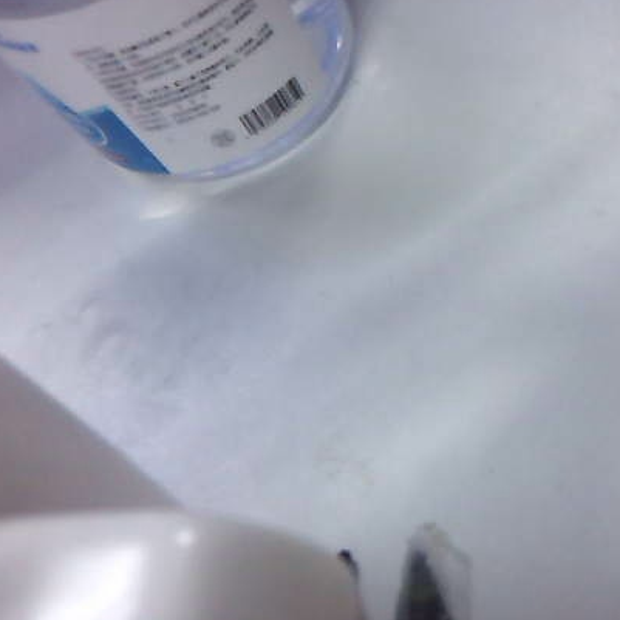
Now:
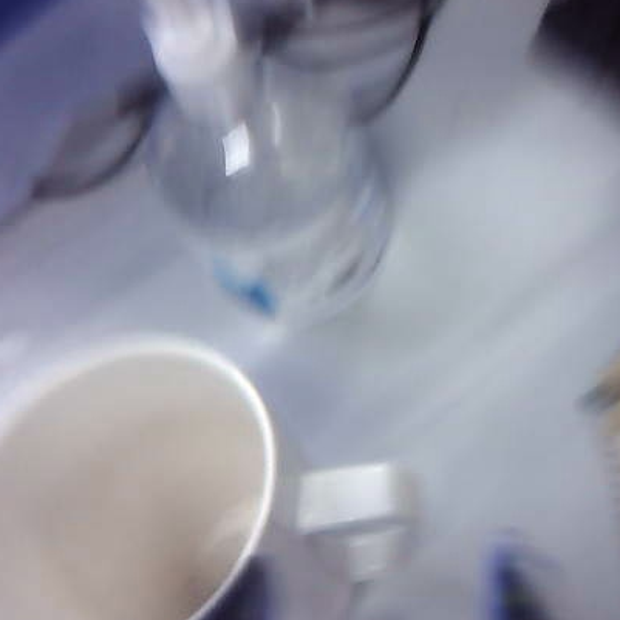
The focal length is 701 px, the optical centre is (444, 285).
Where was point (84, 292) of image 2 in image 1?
out of view
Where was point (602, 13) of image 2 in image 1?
out of view
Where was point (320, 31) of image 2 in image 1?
out of view
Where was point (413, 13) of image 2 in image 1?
out of view
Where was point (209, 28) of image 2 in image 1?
out of view
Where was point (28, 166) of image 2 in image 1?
out of view
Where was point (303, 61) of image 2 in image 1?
out of view
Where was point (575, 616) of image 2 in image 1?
out of view
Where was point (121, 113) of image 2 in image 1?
out of view
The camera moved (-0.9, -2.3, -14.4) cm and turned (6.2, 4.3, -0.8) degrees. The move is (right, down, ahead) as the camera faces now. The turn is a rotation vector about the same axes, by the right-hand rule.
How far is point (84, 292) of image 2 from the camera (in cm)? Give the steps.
In image 1: out of view, so can't triangulate
Estimated depth ≈ 36.8 cm
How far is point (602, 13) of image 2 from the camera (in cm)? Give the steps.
In image 1: out of view, so can't triangulate
Estimated depth ≈ 37.5 cm
